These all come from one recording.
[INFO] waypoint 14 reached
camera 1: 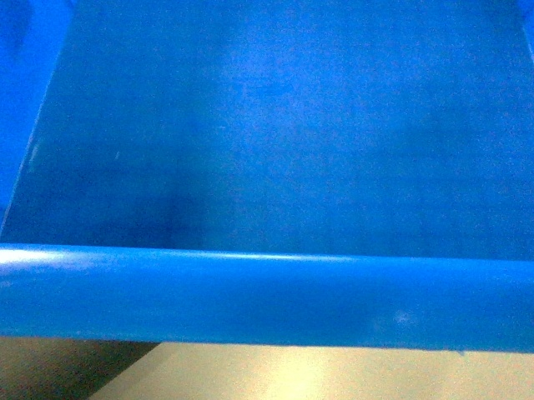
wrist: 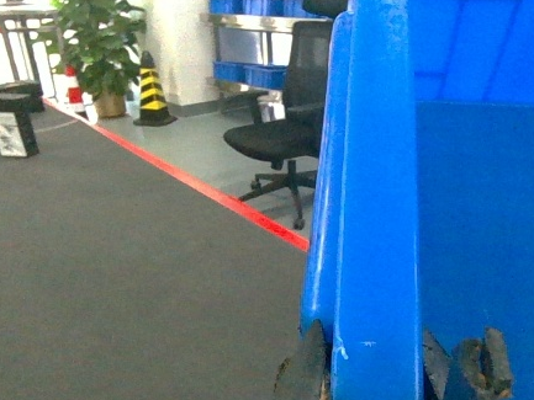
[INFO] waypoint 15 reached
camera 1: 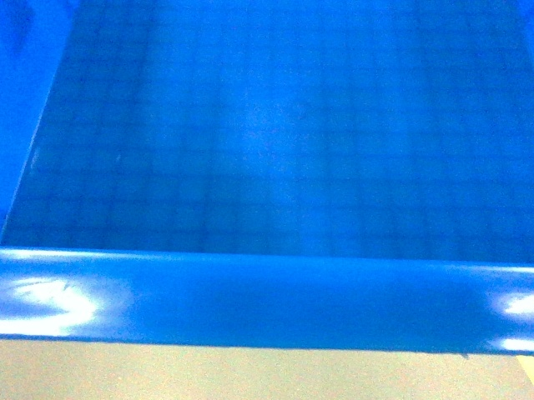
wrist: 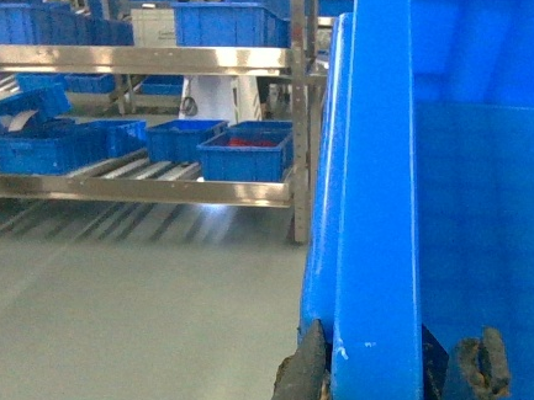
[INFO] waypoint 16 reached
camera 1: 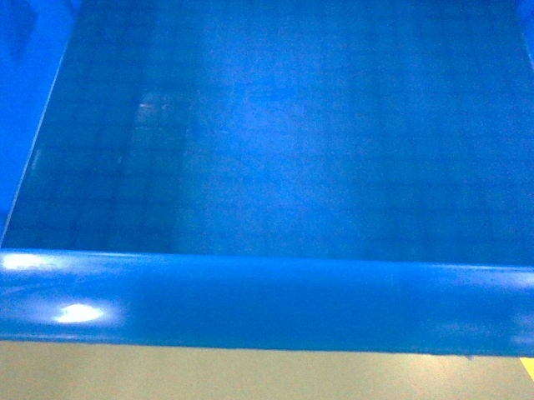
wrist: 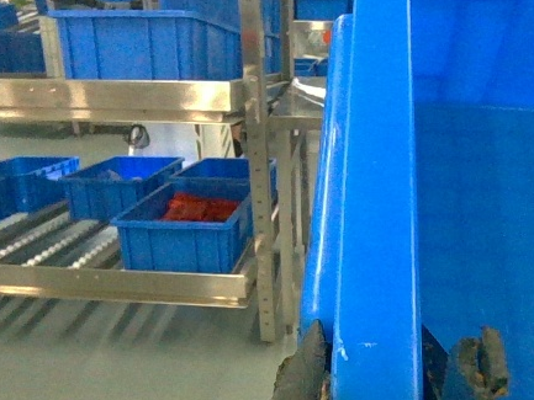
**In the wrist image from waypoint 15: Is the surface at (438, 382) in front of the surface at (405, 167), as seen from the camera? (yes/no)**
Yes

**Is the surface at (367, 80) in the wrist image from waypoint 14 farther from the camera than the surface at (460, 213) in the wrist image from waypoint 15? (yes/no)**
No

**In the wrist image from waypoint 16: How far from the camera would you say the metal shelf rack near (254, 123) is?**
136.8 cm

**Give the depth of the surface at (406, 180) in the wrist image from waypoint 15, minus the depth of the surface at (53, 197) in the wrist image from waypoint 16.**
-215.7 cm

